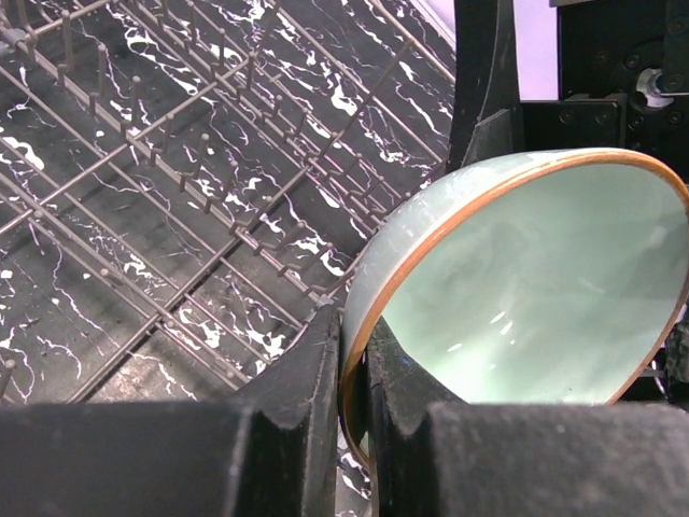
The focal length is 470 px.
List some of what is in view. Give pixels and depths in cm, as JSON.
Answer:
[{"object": "rack floor", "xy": [126, 215], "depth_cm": 38.0}, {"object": "mint bowl", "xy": [537, 292], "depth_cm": 16.3}]

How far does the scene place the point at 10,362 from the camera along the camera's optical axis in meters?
0.31

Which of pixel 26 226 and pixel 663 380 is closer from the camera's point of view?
pixel 26 226

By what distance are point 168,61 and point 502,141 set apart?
37.5 cm

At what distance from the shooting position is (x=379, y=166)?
51.8cm

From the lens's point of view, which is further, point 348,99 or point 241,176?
point 348,99

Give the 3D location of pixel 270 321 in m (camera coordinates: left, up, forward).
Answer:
(0.062, -0.054, 0.400)

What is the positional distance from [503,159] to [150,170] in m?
0.36

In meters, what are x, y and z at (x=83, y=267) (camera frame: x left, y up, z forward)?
(0.195, -0.007, 0.352)

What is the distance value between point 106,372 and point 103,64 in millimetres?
263

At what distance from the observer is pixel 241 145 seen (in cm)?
45.0

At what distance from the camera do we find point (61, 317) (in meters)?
0.33

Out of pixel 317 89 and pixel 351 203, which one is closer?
pixel 351 203

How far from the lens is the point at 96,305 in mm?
347

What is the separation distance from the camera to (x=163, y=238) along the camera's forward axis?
386 millimetres

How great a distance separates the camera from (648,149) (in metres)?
0.18

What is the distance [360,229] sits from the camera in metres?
0.47

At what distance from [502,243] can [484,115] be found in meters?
0.06
